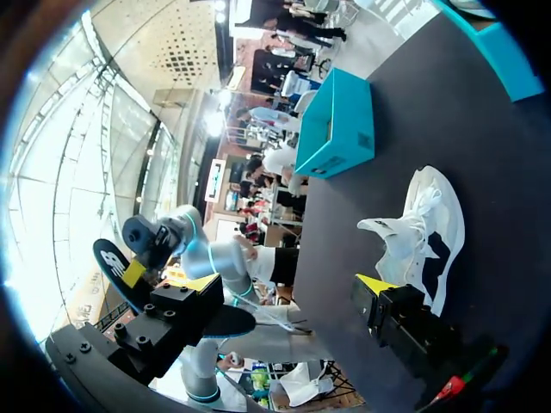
Query: I want to know how far the spot at pixel (278,196) is from the spot at pixel (370,306).
A) 5.66 metres B) 1.40 metres C) 2.82 metres
Result: C
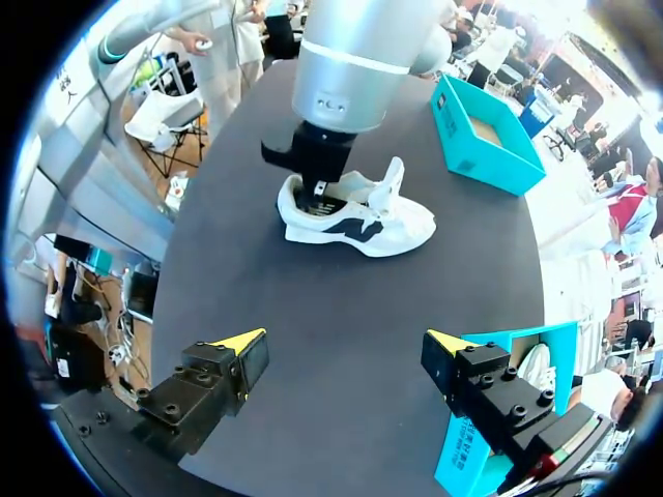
Query: I want to know how far the spot at pixel (224,90) is from the spot at pixel (289,382).
A) 1.16 metres B) 0.60 metres C) 0.31 metres D) 0.16 metres
Result: A
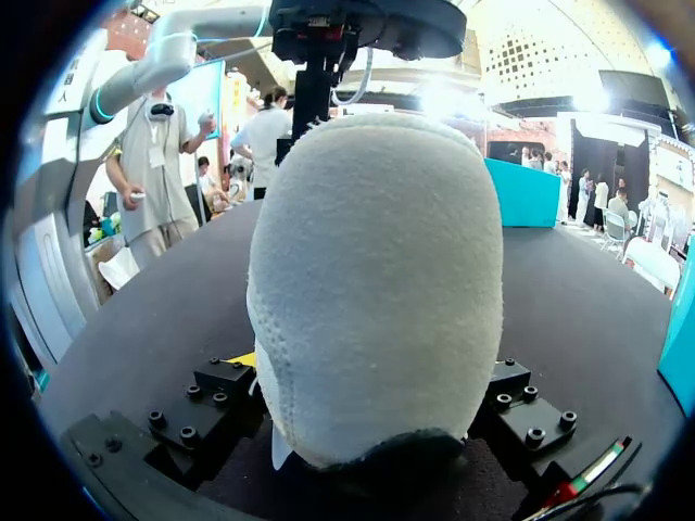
Query: I want to know how far the spot at pixel (225,301) is from the spot at pixel (386,115).
A) 0.11 metres B) 0.22 metres
Result: B
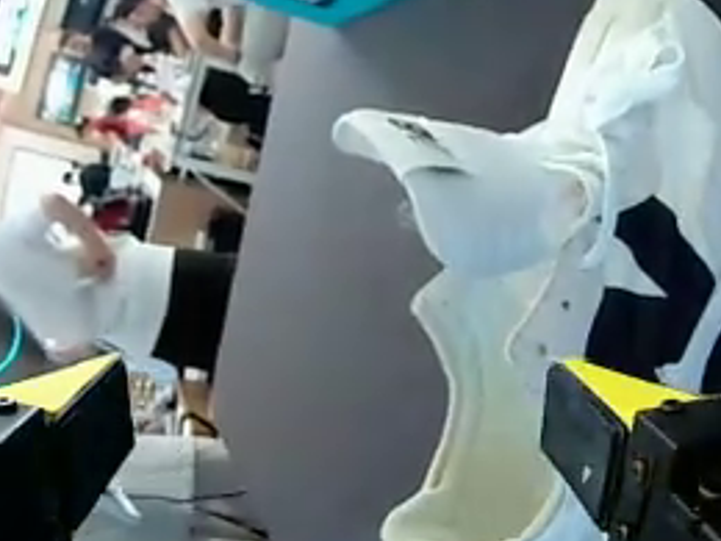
Query: I want to know how far the spot at pixel (289,95) is from the spot at pixel (605,76).
A) 1.52 metres B) 3.20 metres C) 0.35 metres D) 0.73 metres
Result: D
